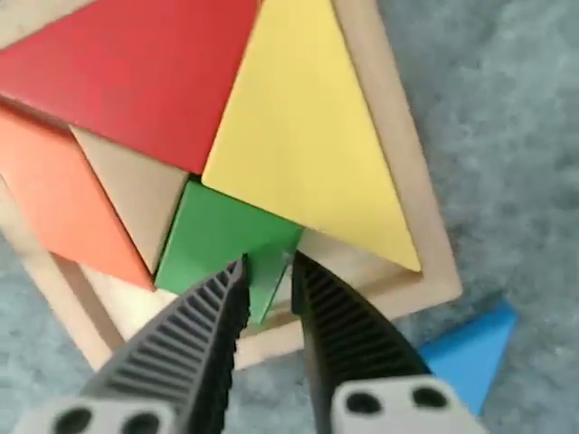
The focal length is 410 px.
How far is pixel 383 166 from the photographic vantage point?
0.373 feet

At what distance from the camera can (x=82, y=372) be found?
153mm

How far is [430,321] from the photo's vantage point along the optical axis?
139 millimetres

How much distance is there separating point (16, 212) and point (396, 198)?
0.114 metres

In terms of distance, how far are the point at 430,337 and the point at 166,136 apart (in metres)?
0.107

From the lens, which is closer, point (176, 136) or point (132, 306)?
point (176, 136)

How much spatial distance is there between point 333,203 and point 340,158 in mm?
13

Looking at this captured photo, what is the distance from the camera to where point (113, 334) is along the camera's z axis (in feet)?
0.465

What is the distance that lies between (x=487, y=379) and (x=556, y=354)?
0.028m

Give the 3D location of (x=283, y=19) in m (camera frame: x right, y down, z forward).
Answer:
(-0.001, -0.050, 0.103)

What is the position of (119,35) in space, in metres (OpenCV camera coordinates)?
(-0.043, -0.047, 0.106)

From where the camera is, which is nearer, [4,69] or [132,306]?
[4,69]

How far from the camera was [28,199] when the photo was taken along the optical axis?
0.400 feet

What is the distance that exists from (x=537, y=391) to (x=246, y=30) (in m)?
0.153

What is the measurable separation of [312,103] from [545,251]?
0.286ft

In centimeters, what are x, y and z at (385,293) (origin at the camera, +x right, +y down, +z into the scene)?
(3.1, 2.4, 12.8)

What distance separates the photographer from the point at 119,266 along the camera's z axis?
127 mm

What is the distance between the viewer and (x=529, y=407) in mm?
148

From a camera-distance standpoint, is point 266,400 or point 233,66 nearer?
point 233,66

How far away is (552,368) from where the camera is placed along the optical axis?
14.2 centimetres

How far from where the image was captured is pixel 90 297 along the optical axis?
0.138 m
